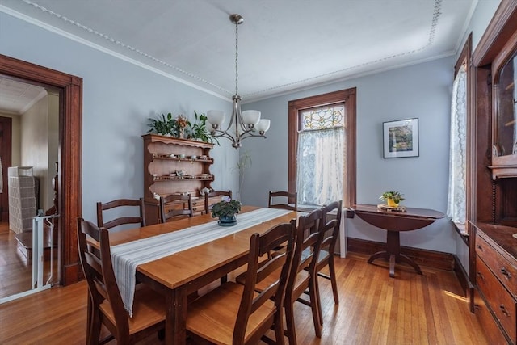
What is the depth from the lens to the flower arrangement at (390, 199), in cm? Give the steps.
Edges: (379, 198), (404, 198)
Physical size across the view ≈ 30.8 cm
Size in the image = 404 − 379 = 25 px
Focal length ≈ 220 px
Distance = focal length × physical size ÷ size in the image = 220 × 30.8 ÷ 25 = 271.0 cm
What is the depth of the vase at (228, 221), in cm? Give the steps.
Edges: (217, 221), (237, 220)
Physical size across the view ≈ 16.4 cm
Size in the image = √((237 − 217)² + (221 − 220)²) = 20 px
Distance = focal length × physical size ÷ size in the image = 220 × 16.4 ÷ 20 = 180.4 cm
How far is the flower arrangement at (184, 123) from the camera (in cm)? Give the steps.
Edges: (182, 114), (182, 129)
Physical size across the view ≈ 21.0 cm
Size in the image = 129 − 114 = 15 px
Distance = focal length × physical size ÷ size in the image = 220 × 21.0 ÷ 15 = 308.0 cm
